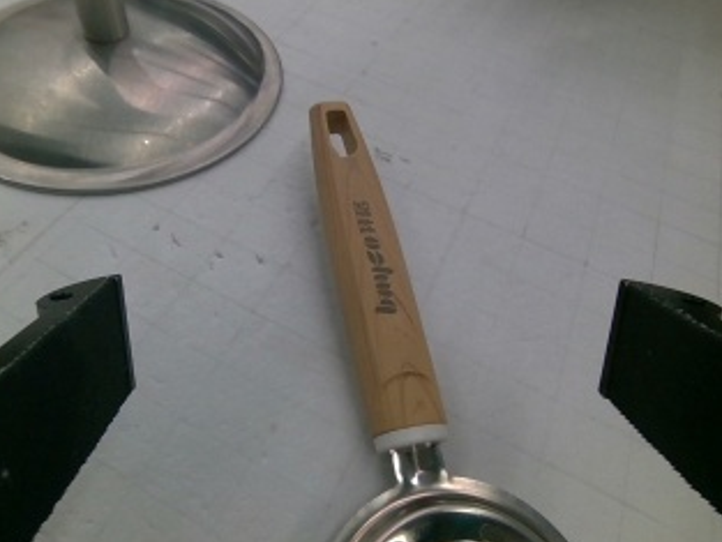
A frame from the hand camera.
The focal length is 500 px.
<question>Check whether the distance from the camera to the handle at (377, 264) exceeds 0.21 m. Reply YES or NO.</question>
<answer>NO.</answer>
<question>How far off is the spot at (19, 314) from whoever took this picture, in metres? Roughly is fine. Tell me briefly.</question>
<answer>From the viewpoint of this photo, the spot at (19, 314) is 0.15 m away.</answer>
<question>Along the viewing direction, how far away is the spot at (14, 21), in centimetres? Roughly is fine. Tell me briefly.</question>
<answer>The spot at (14, 21) is at a depth of 22 cm.</answer>
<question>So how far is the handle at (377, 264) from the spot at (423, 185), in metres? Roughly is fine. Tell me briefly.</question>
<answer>From the handle at (377, 264) to the spot at (423, 185) it is 0.07 m.</answer>
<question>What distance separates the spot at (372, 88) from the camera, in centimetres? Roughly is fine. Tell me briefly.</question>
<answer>From where the picture was taken, the spot at (372, 88) is about 24 cm away.</answer>
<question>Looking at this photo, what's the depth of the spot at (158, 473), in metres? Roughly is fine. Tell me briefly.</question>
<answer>Measured from the camera, the spot at (158, 473) is 0.13 m away.</answer>
